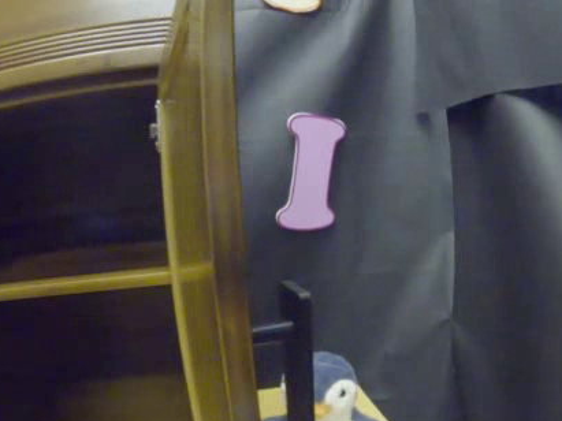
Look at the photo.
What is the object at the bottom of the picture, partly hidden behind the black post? A plush penguin
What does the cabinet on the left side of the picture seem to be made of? Wood
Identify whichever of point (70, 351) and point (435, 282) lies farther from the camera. Point (435, 282).
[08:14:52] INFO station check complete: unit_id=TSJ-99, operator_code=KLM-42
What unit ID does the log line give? The unit ID in the log line is TSJ-99.
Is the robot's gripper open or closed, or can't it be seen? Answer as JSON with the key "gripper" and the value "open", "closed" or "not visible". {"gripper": "not visible"}
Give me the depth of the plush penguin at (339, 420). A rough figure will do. 57 cm.
